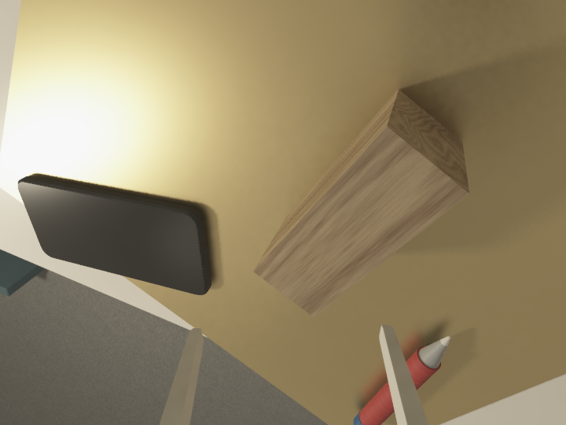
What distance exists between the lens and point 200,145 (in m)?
0.230

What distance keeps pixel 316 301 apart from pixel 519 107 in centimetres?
12.4

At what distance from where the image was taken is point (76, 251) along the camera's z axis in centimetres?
30.8

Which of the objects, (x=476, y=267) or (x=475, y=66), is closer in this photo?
(x=475, y=66)

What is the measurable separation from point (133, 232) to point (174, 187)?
1.99 inches

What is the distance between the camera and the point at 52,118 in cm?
25.7

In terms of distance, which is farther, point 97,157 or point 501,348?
point 97,157

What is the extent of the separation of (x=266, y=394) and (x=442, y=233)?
1.697 meters

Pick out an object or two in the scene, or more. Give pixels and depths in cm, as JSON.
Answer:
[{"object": "phone", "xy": [119, 233], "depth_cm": 28.0}, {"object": "marker", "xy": [420, 374], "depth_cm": 24.5}]

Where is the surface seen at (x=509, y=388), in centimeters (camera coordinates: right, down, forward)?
(14.2, 11.1, 24.9)

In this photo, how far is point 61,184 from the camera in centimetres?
27.9

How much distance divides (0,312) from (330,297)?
8.267ft

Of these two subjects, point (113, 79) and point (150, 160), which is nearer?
point (113, 79)

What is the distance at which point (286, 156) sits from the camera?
0.708 feet

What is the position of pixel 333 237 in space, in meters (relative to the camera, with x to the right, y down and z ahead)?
(0.022, 0.011, 0.170)

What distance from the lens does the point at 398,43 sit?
17.1cm

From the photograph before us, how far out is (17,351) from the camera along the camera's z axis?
7.548ft

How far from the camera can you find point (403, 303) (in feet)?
0.792
